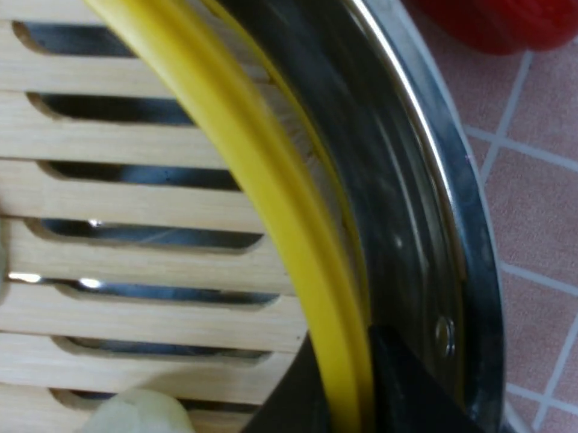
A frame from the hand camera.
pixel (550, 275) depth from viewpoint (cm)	17.5
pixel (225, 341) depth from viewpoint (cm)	15.2
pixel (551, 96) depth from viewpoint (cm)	17.1
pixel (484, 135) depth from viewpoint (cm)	17.5
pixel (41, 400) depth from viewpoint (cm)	16.5
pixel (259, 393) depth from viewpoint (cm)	14.9
